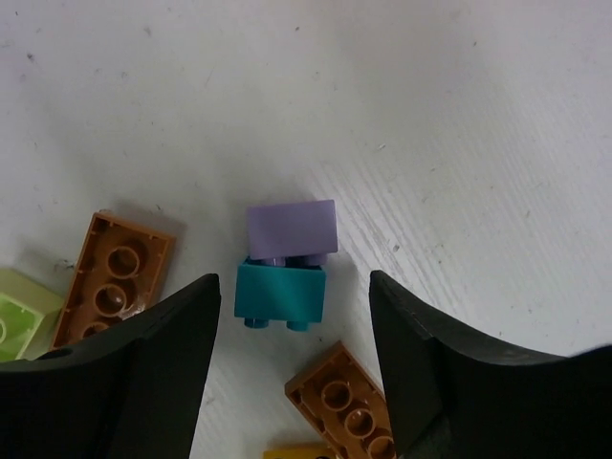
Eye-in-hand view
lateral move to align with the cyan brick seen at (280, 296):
left: 0.2 inches
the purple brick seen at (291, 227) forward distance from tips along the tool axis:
0.3 inches
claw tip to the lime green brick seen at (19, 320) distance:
4.1 inches
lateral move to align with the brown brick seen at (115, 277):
left: 2.9 inches
